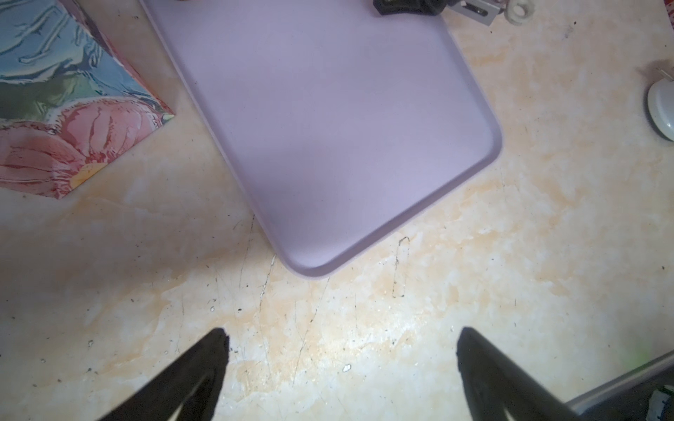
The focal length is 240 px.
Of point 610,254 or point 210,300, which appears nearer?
point 210,300

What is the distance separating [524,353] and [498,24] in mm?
360

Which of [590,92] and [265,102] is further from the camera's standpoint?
[590,92]

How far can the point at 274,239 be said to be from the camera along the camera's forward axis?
0.213 m

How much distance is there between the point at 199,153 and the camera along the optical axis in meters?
0.215

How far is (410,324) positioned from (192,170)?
24.6cm

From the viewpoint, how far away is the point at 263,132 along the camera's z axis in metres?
0.225

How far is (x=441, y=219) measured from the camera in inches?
9.90

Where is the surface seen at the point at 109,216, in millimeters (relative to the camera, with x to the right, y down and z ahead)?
(-195, 7, 198)

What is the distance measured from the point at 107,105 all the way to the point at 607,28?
58.2 cm

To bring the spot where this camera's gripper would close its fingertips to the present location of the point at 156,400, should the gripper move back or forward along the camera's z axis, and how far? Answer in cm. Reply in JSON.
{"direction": "back", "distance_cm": 3.0}

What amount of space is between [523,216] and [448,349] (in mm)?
163

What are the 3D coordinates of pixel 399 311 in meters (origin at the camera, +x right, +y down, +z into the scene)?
(0.056, 0.095, 0.233)

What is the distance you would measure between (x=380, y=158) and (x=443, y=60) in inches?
5.26

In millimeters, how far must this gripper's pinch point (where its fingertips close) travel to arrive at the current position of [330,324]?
136

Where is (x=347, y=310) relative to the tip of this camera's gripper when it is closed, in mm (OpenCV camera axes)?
(6, 40, 130)

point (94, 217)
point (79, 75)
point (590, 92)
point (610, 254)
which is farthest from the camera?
point (590, 92)

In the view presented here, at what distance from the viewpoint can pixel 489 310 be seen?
25.0cm

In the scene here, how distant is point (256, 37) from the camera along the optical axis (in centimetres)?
23.3

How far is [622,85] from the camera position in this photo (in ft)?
1.049

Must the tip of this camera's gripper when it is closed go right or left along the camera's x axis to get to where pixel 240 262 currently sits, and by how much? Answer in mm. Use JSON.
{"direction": "left", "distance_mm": 91}

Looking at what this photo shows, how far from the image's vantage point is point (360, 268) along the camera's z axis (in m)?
0.231

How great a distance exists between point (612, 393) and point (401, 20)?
0.455 meters

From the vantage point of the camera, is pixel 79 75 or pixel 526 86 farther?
pixel 526 86

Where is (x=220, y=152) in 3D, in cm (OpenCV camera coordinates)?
(-11.3, -4.8, 21.9)

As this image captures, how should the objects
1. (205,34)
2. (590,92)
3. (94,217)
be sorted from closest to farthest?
1. (94,217)
2. (205,34)
3. (590,92)

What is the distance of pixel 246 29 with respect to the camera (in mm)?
232
